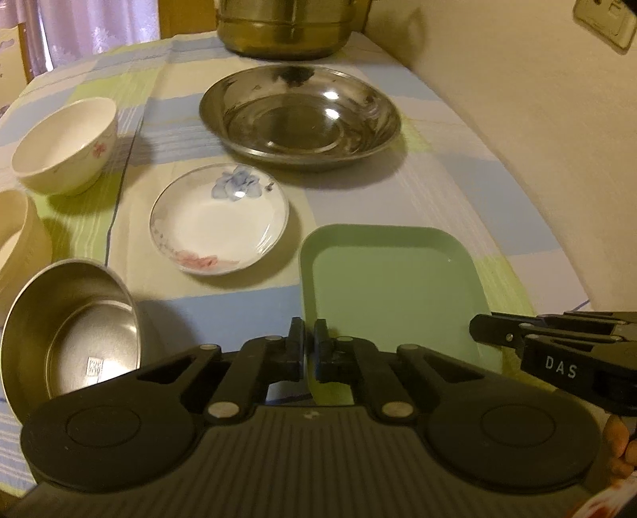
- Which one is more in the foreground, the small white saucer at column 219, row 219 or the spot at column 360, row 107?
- The small white saucer at column 219, row 219.
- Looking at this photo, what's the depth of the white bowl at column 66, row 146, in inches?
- 9 inches.
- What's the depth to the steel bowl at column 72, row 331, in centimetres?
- 16 centimetres.
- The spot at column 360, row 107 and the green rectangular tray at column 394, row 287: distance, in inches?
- 9 inches.
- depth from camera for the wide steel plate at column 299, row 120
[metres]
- 0.32 metres.
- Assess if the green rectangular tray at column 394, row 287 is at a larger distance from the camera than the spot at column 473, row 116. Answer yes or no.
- No.
